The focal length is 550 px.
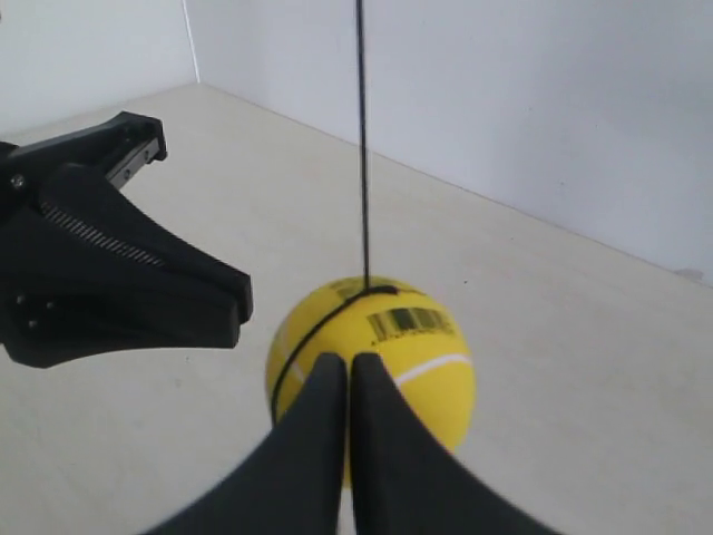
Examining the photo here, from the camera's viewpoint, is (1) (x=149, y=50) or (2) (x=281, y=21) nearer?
(2) (x=281, y=21)

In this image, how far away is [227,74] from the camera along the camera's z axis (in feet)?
2.906

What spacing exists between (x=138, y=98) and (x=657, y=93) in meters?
0.769

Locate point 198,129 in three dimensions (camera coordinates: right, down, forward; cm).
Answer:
(-22.5, -16.6, 79.6)

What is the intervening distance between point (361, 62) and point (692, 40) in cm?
35.2

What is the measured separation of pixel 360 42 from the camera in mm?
635

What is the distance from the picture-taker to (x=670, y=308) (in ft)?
1.487

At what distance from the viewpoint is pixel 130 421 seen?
37.5 centimetres

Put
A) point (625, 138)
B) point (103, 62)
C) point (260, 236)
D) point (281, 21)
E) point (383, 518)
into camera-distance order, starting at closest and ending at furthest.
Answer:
1. point (383, 518)
2. point (625, 138)
3. point (260, 236)
4. point (281, 21)
5. point (103, 62)

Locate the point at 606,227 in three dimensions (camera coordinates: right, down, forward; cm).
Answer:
(23.7, -1.6, 52.1)

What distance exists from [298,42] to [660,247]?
1.619 ft

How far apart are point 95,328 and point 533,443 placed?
0.283 meters

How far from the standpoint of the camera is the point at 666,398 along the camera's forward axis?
14.87 inches

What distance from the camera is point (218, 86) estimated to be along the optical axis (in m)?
0.928

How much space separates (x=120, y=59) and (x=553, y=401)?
2.625ft

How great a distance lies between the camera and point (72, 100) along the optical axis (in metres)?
0.841

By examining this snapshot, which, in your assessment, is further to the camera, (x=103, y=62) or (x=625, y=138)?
(x=103, y=62)

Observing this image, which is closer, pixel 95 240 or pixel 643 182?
pixel 95 240

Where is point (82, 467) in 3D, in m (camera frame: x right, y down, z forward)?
(-0.170, 0.139, 0.347)

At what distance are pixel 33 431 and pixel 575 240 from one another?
1.569ft

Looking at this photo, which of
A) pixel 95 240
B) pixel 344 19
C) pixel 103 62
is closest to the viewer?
pixel 95 240

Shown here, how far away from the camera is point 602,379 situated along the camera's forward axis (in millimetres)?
393

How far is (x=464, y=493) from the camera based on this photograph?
2.68 inches
